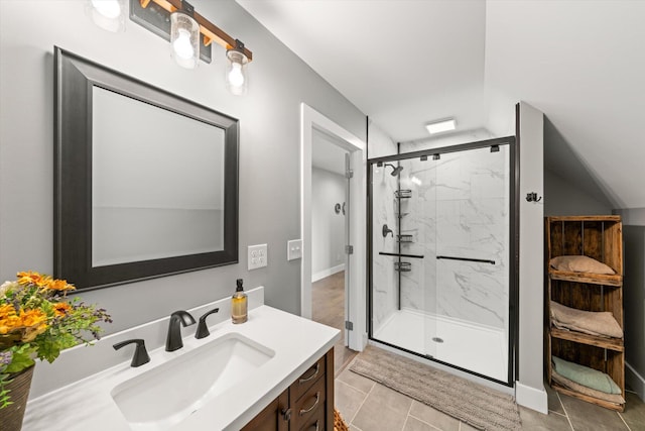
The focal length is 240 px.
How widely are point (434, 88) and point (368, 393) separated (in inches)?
98.4

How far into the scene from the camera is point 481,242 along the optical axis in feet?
7.80

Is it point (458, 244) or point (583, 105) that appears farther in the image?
point (458, 244)

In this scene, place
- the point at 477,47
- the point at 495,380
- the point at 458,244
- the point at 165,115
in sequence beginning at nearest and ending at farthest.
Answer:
1. the point at 165,115
2. the point at 477,47
3. the point at 495,380
4. the point at 458,244

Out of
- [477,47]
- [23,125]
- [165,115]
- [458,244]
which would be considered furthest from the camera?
[458,244]

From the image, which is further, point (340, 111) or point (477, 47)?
point (340, 111)

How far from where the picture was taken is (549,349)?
182 cm

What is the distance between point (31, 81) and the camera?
2.26 ft

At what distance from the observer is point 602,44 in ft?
3.21

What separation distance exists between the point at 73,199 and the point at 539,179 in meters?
2.43

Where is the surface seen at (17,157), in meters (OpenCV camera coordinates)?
(-0.84, -0.16, 0.67)

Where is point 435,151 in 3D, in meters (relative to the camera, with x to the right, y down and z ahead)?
(1.04, -0.58, 2.22)

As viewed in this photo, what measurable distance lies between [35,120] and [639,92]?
2.21 meters

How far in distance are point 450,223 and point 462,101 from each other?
3.77ft

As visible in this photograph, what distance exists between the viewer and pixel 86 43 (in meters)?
0.78

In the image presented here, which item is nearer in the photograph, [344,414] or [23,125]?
[23,125]

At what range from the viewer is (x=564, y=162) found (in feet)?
6.76

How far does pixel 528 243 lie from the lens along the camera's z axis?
168cm

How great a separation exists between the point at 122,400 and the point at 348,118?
225 centimetres

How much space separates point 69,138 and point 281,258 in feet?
3.45

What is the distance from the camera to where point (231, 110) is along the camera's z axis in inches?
47.9

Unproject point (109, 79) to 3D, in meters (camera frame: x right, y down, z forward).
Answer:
(-0.72, -0.46, 0.82)

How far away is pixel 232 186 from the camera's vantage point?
120cm
